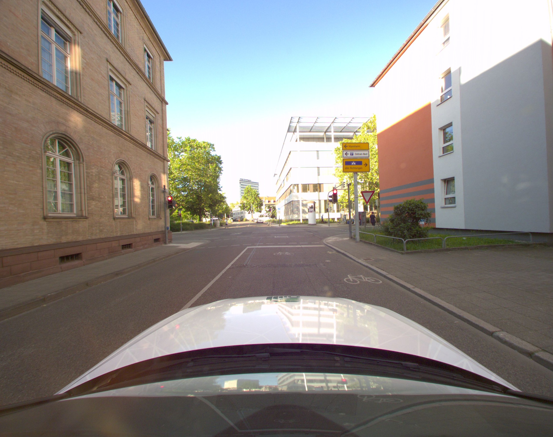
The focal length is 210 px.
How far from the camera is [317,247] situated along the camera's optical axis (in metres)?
10.7

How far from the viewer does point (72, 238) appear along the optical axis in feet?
23.8

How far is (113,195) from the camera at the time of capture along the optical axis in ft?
30.7

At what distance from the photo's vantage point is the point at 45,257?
6217 mm

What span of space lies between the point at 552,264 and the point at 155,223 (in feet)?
54.8

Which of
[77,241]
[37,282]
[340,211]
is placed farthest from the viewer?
[340,211]

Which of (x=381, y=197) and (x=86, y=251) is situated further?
(x=381, y=197)

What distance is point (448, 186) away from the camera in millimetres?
11338

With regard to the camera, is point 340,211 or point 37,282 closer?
point 37,282

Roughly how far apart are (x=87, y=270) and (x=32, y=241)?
1.58 m

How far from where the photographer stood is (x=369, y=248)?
9.25 meters

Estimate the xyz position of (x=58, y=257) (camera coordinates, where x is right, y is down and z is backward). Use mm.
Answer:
(-7106, 1260, -6634)

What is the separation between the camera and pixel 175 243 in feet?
48.7

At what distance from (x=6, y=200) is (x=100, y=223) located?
329 cm

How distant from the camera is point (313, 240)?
13916 mm

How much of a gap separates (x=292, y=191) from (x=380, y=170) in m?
31.2

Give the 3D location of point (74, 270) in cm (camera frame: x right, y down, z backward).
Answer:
(-677, 174, -681)

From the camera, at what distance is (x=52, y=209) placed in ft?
22.9

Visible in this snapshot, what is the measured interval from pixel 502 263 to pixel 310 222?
30.7 meters

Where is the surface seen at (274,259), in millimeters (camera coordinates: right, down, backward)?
(-219, 1565, -7772)

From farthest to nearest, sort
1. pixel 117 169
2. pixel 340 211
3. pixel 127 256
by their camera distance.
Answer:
1. pixel 340 211
2. pixel 117 169
3. pixel 127 256

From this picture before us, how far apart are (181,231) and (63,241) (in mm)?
26688

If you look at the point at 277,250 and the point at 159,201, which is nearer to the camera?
the point at 277,250
